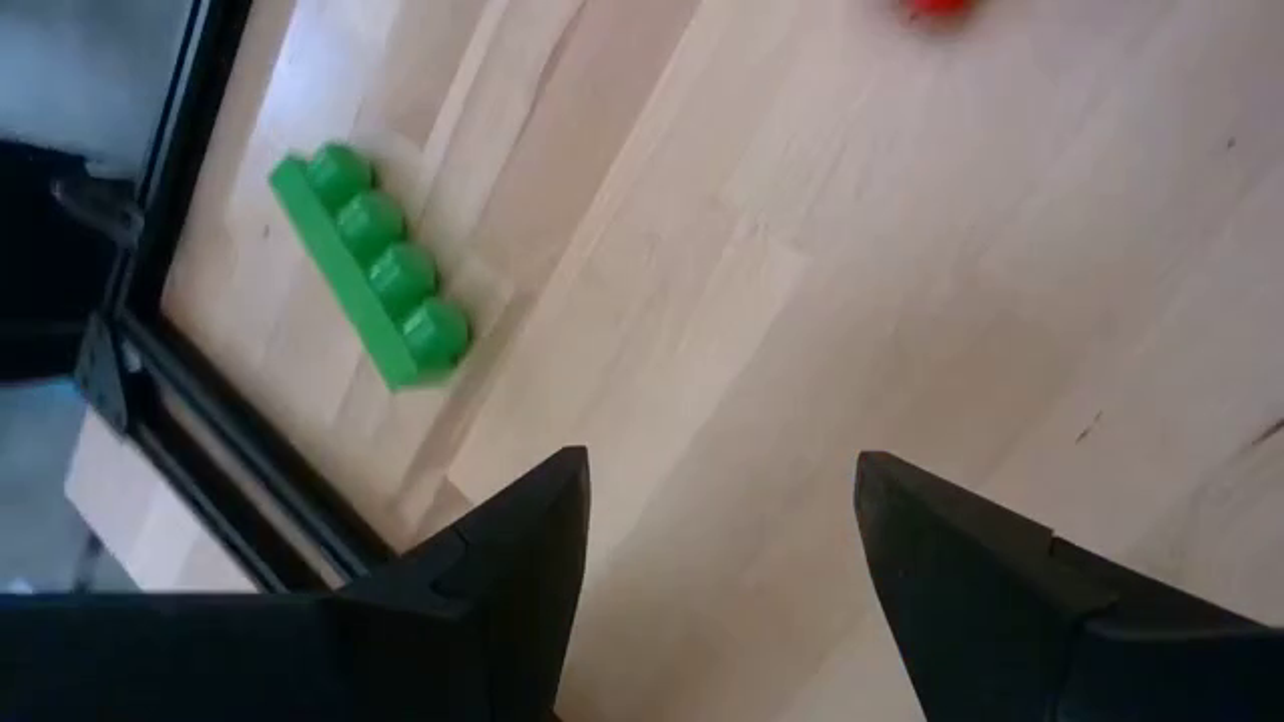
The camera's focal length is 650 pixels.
1. will need to grip the green block @ 346,217, how wide is it
(A) 4 centimetres (B) 7 centimetres (C) 13 centimetres
(A)
2. Let me know the depth of the green block @ 346,217.
(A) 8 centimetres (B) 30 centimetres (C) 4 centimetres (D) 15 centimetres
(B)
3. What's the span of the green block @ 346,217 along its longest direction?
(A) 12 centimetres (B) 23 centimetres
(A)
